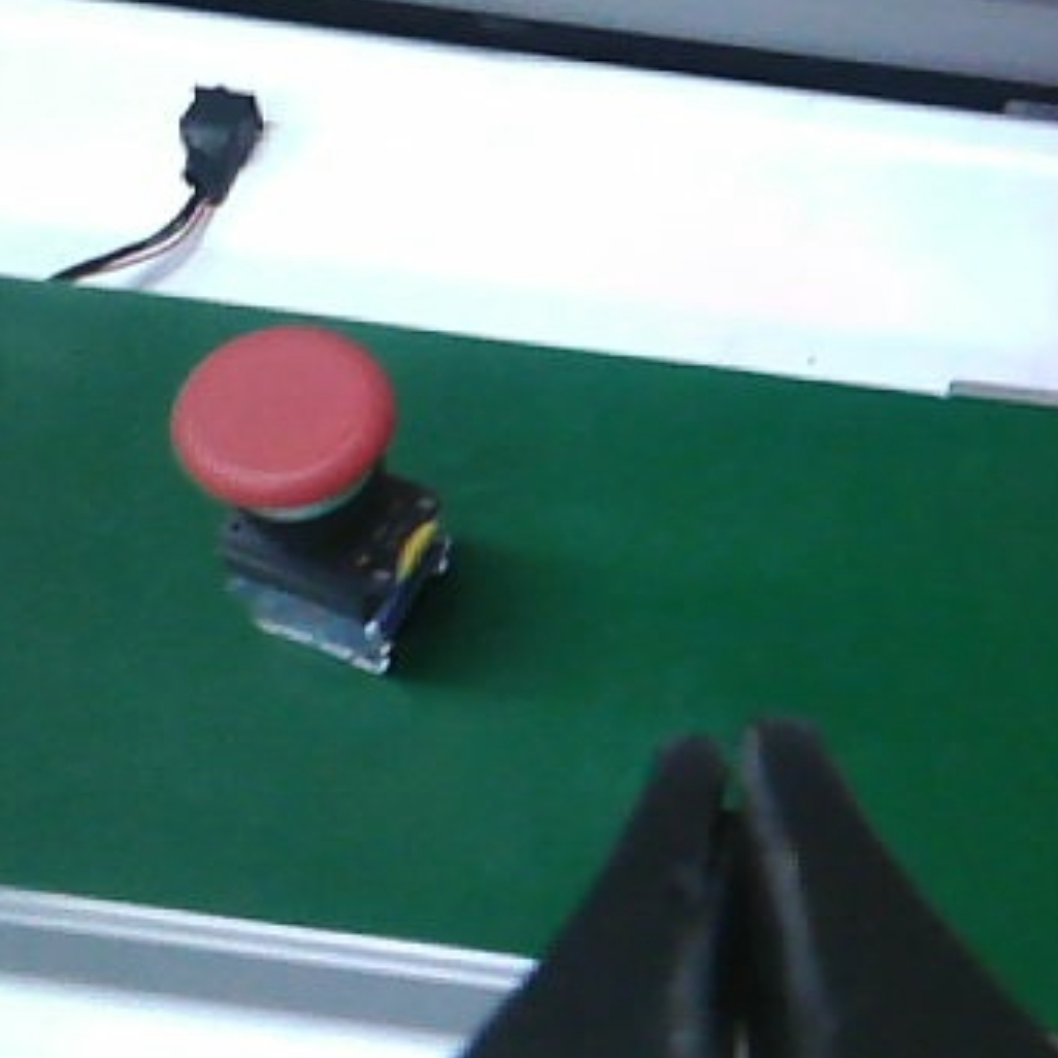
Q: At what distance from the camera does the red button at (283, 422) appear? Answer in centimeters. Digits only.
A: 27.0
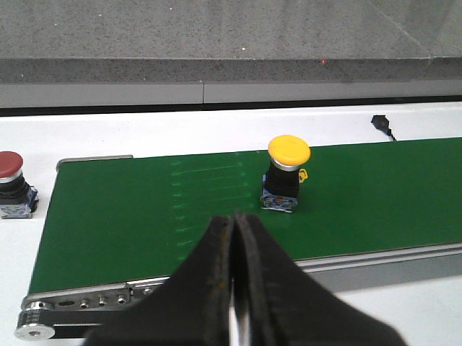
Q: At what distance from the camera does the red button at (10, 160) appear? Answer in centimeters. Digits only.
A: 37.4
